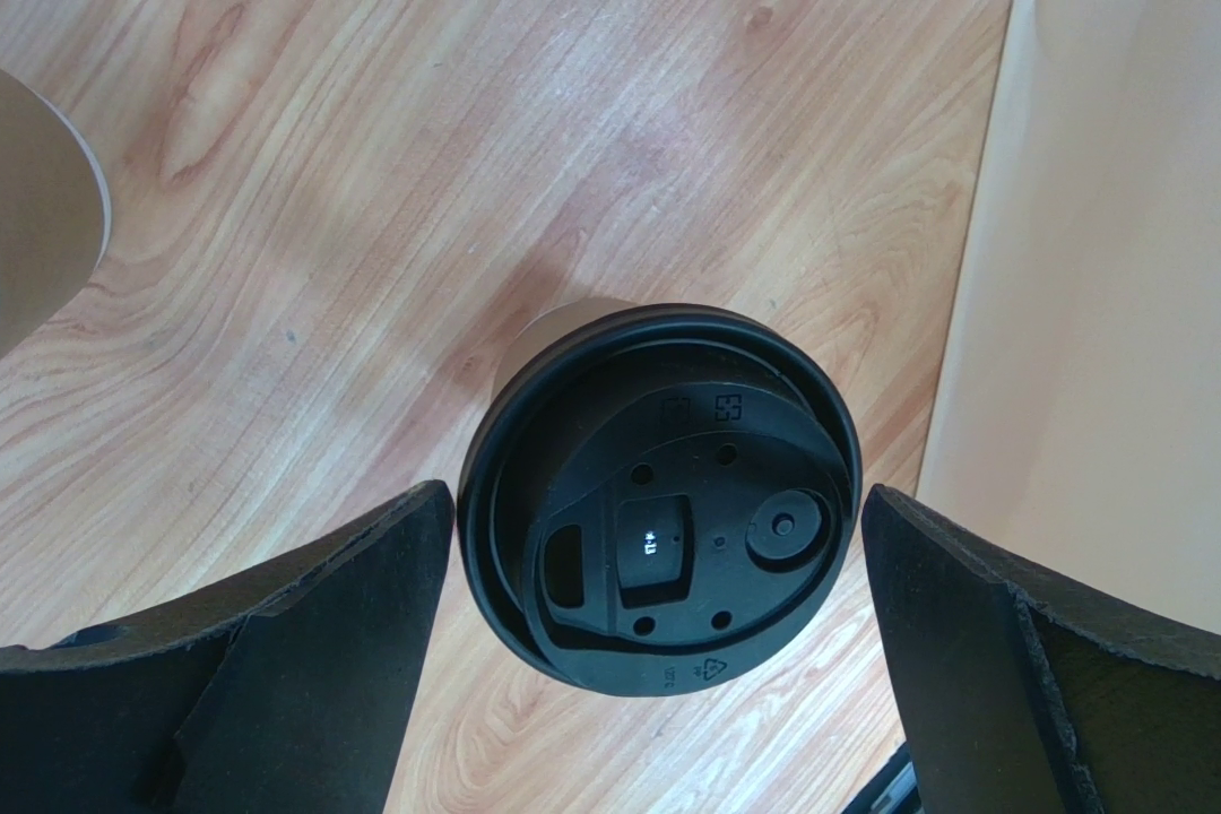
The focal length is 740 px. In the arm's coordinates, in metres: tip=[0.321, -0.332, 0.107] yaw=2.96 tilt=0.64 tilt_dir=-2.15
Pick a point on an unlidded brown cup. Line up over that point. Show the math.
Unlidded brown cup: at (2, 219)
Where the gripper would land: (656, 507)
Offset right in the picture ≈ -0.105 m
Offset up in the picture ≈ 0.056 m
Picture right, in the arm's axes = (cos(yaw), sin(yaw)) = (cos(2.96), sin(2.96)) = (-0.984, 0.181)
Picture up, in the arm's axes = (-sin(yaw), cos(yaw)) = (-0.181, -0.984)
Move = offset right × picture right + offset up × picture up = -0.105 × (-0.984, 0.181) + 0.056 × (-0.181, -0.984) = (0.093, -0.074) m
Goal = tip + move = (0.321, -0.332) + (0.093, -0.074) = (0.414, -0.406) m
Length of the move = √(0.093² + (-0.074)²) = 0.119 m
Lined up already (within 0.02 m)? 0.119 ≥ 0.02, so no
